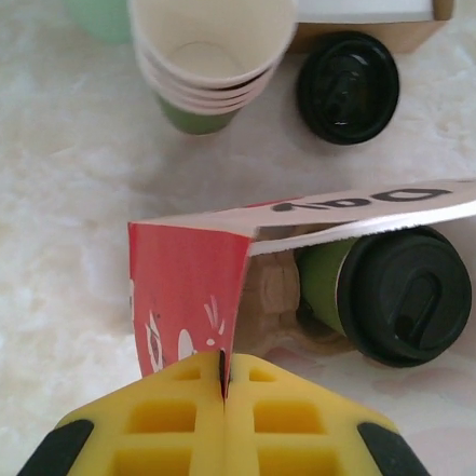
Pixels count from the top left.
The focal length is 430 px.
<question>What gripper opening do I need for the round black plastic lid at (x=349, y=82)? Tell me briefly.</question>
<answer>The round black plastic lid at (x=349, y=82): about 3.6 in.</answer>
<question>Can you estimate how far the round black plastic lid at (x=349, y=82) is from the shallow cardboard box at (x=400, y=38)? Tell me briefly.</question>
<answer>I get 2.4 in.</answer>
